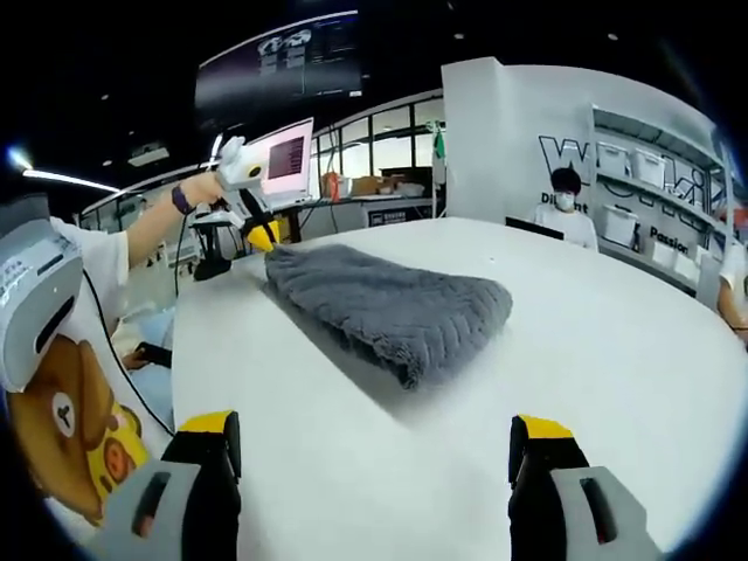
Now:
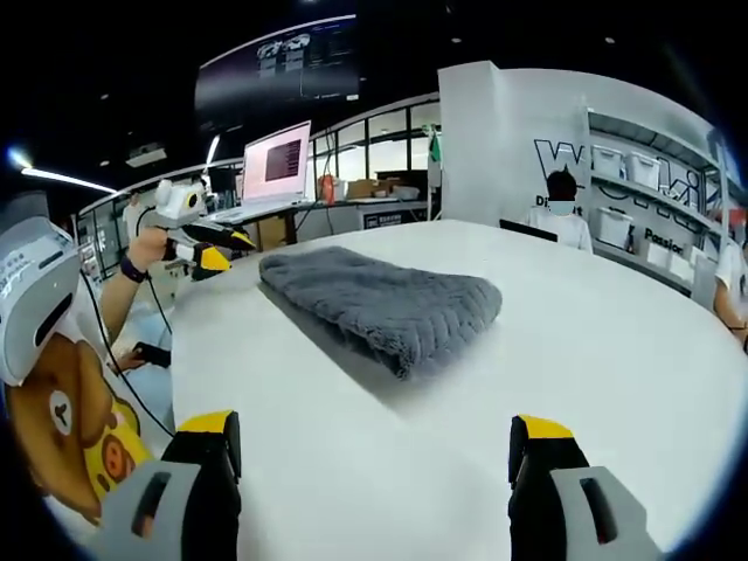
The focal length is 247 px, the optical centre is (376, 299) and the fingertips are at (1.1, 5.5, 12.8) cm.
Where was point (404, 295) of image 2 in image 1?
[412, 297]
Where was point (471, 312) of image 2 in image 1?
[481, 317]
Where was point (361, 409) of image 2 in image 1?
[364, 414]
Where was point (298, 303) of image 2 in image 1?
[302, 306]
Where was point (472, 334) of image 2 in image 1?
[483, 341]
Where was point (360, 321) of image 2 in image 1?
[366, 328]
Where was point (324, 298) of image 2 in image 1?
[328, 301]
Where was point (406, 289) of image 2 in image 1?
[413, 291]
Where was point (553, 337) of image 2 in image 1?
[563, 341]
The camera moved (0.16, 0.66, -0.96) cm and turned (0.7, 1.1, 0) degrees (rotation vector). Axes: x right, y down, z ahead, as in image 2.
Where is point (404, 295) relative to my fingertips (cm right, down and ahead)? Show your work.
Same point in image 1: (412, 297)
Lens distortion: small
Without the rotation = (412, 297) rotated by (-0.7, -1.1, 0) degrees = (407, 300)
Shift in y = 300 - 295 = 5 px, too small to triangulate
Depth ≈ 27.6 cm
Right of the camera = (x - centre x) × depth / focal length = (404 - 376) × 27.6 / 247 = 3.1 cm
Down from the camera = (y - centre y) × depth / focal length = (295 - 299) × 27.6 / 247 = -0.4 cm
Offset = (right, down, depth) - fingertips = (3.1, -0.4, 27.6) - (1.1, 5.5, 12.8) = (2.0, -5.9, 14.8) cm
Between the fingers? no
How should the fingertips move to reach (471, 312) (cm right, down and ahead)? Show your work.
Same point in image 1: (481, 317)
Lens distortion: small
Without the rotation = (481, 317) rotated by (-0.7, -1.1, 0) degrees = (476, 320)
Shift in y = 320 - 312 = 8 px, too small to triangulate
Depth ≈ 22.6 cm
Right of the camera ≈ 9.2 cm
Down from the camera ≈ 1.2 cm
Offset = (right, down, depth) - fingertips = (9.2, 1.2, 22.6) - (1.1, 5.5, 12.8) = (8.1, -4.3, 9.8) cm
Between the fingers? no
